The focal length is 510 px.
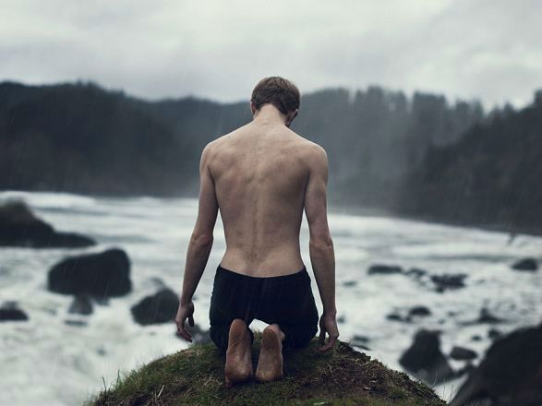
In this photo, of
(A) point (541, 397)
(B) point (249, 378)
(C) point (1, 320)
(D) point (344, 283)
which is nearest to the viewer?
(B) point (249, 378)

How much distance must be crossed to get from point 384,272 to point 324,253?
134 feet

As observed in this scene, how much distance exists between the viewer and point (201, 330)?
20.4 metres

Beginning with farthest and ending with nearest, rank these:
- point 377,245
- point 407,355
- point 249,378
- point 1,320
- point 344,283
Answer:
point 377,245 → point 344,283 → point 1,320 → point 407,355 → point 249,378

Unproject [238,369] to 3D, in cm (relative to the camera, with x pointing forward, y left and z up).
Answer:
(377, 24, -124)

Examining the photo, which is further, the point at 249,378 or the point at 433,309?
the point at 433,309

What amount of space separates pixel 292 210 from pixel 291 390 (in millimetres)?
1339

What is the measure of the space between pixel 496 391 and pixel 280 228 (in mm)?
9491

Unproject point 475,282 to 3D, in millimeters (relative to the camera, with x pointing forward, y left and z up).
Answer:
(41167, -16444, -6413)

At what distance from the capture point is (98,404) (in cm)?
432

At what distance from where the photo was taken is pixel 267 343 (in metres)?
3.77

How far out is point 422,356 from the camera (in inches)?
746

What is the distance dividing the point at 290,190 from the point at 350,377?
5.06ft

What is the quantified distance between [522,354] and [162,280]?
105 ft

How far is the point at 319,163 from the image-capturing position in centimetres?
388

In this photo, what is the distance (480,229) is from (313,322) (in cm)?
8091

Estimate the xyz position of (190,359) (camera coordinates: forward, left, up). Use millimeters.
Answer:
(4490, 712, -1386)

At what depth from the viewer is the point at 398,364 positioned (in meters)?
19.5

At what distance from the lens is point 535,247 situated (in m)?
64.4

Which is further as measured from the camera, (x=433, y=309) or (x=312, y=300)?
(x=433, y=309)

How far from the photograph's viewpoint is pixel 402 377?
167 inches

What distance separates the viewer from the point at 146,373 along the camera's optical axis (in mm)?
4489

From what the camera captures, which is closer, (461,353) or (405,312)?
(461,353)
